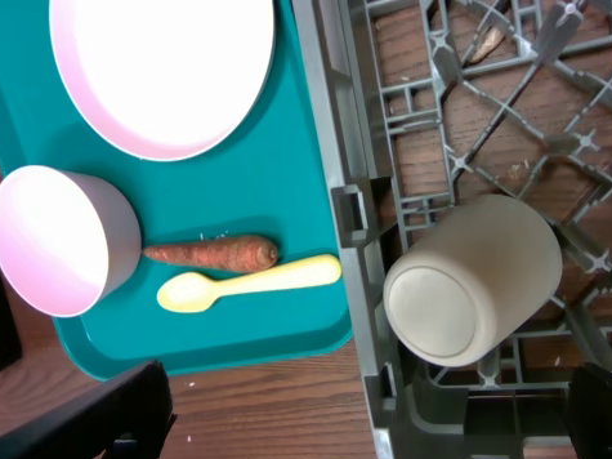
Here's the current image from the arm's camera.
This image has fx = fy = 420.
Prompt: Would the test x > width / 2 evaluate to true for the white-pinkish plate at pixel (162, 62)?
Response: no

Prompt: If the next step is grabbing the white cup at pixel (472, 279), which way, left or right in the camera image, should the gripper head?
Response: right

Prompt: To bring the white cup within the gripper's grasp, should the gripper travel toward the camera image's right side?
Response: yes

